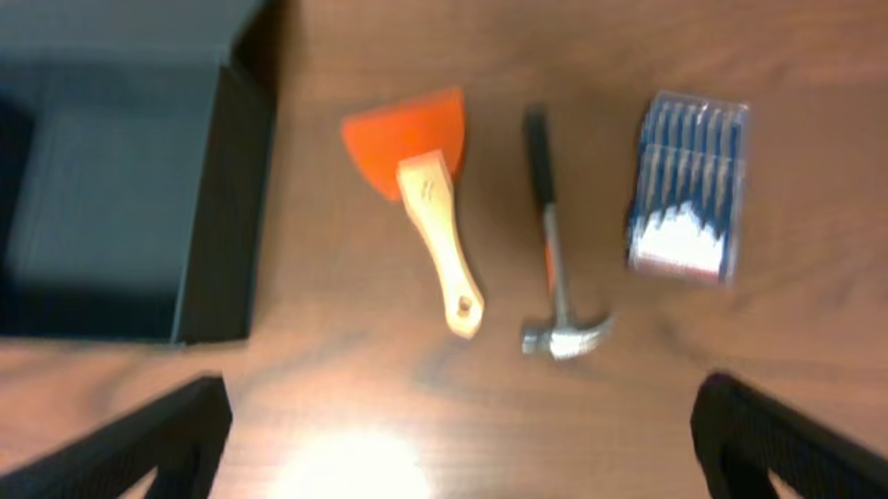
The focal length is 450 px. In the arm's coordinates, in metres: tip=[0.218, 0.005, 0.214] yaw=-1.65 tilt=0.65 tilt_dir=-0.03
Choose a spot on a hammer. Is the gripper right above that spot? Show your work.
Hammer: pixel (565, 338)
Spot straight below the gripper: (450, 369)
Offset right in the image ≈ 0.081 m
Offset up in the image ≈ 0.021 m
Image right, in the arm's axes = (cos(yaw), sin(yaw)) = (cos(-1.65), sin(-1.65)) = (-0.079, -0.997)
Image up, in the arm's axes = (-sin(yaw), cos(yaw)) = (0.997, -0.079)
Move = offset right × image right + offset up × image up = 0.081 × (-0.079, -0.997) + 0.021 × (0.997, -0.079) = (0.015, -0.082) m
New position = tip + move = (0.218, 0.005) + (0.015, -0.082) = (0.233, -0.077) m
Distance to move = √(0.015² + (-0.082)²) = 0.083 m
Lined up (within 0.02 m)? 0.083 ≥ 0.02, so no
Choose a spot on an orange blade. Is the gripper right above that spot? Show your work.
Orange blade: pixel (405, 130)
Spot straight below the gripper: (450, 369)
Offset right in the image ≈ -0.035 m
Offset up in the image ≈ 0.175 m
Image right, in the arm's axes = (cos(yaw), sin(yaw)) = (cos(-1.65), sin(-1.65)) = (-0.079, -0.997)
Image up, in the arm's axes = (-sin(yaw), cos(yaw)) = (0.997, -0.079)
Move = offset right × image right + offset up × image up = -0.035 × (-0.079, -0.997) + 0.175 × (0.997, -0.079) = (0.177, 0.021) m
New position = tip + move = (0.218, 0.005) + (0.177, 0.021) = (0.395, 0.026) m
Distance to move = √(0.177² + 0.021²) = 0.178 m
Lined up (within 0.02 m)? 0.178 ≥ 0.02, so no
